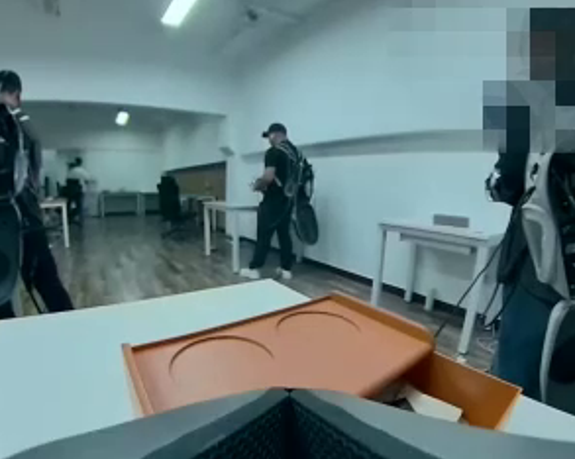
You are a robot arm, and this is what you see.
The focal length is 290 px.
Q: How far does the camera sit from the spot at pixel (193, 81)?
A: Depth: 425.9 cm.
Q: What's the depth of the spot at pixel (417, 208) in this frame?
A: It's about 245.9 cm away.
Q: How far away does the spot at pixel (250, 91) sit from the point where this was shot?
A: That's 431.3 cm.
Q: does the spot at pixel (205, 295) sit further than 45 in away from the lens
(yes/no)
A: no
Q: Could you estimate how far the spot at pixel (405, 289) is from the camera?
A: Roughly 255.2 cm from the viewpoint.
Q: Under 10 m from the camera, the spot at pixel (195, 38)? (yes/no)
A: yes
